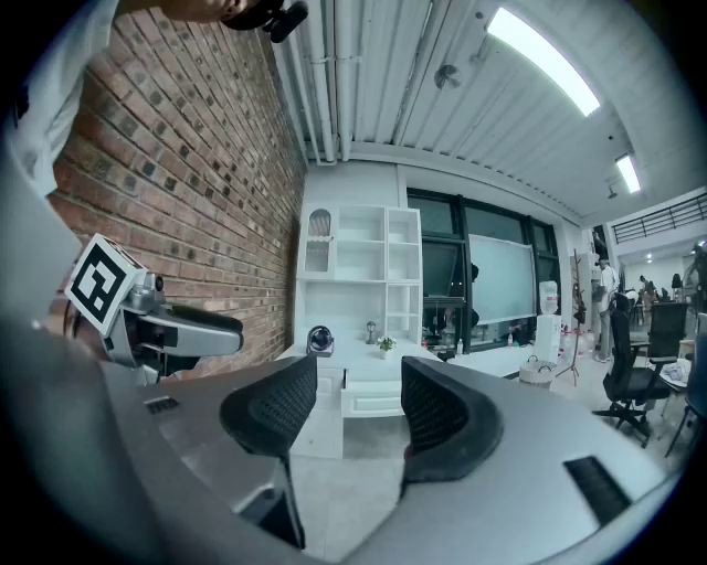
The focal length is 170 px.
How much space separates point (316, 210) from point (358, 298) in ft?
2.869

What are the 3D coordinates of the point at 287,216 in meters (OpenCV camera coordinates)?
(-0.564, -0.515, 1.307)

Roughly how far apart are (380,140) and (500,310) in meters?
2.840

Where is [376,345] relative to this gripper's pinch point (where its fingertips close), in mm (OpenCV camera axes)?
(175, 486, 1156)

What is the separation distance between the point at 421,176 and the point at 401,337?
75.37 inches

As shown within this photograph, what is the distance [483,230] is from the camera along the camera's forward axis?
7.100 feet

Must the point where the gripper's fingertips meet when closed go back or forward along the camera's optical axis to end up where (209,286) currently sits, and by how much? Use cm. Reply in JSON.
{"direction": "forward", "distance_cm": 42.7}

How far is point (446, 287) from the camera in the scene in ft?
6.768

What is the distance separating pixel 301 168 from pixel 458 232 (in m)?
2.157

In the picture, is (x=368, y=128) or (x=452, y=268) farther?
(x=452, y=268)

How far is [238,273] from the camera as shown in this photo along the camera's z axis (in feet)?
2.380

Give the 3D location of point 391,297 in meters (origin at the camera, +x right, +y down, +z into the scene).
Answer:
(0.354, 0.188, 1.583)

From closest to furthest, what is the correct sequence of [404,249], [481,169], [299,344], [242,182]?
1. [242,182]
2. [299,344]
3. [404,249]
4. [481,169]

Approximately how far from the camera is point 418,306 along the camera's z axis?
129.4 centimetres

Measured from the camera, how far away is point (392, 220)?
1548 millimetres

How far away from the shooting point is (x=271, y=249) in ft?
3.524

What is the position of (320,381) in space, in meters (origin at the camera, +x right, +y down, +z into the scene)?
(-0.194, 0.592, 0.858)

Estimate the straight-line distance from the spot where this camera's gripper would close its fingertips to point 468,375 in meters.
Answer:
0.075

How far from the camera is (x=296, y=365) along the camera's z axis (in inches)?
3.24

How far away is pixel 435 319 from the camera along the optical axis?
80.52 inches

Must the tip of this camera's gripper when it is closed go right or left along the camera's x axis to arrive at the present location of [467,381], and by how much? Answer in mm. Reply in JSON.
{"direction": "right", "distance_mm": 53}

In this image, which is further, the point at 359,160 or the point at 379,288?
the point at 359,160

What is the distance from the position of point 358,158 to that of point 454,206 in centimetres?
154.7

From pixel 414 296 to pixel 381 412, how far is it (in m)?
0.942

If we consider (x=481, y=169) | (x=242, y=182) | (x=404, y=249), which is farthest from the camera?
(x=481, y=169)

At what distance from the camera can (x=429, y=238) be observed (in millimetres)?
1941

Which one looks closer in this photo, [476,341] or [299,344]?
[299,344]
